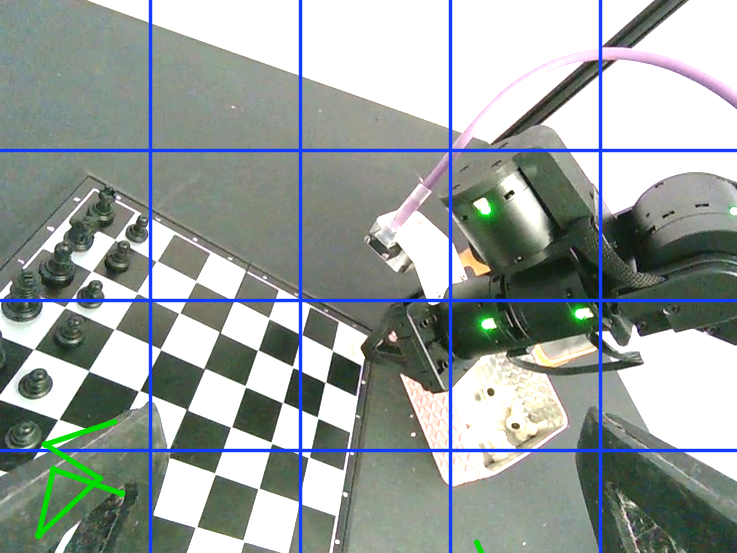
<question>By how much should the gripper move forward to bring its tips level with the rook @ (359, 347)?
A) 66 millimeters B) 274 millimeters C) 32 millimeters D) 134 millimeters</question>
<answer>B</answer>
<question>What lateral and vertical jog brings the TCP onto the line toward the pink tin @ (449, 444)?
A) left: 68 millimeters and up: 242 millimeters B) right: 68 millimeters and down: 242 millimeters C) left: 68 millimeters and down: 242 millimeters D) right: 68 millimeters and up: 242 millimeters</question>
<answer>B</answer>
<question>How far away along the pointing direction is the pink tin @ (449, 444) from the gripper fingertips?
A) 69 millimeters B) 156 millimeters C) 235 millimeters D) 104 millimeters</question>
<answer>C</answer>
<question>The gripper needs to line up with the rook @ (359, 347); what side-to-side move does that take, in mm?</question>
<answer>Left: 14 millimeters</answer>
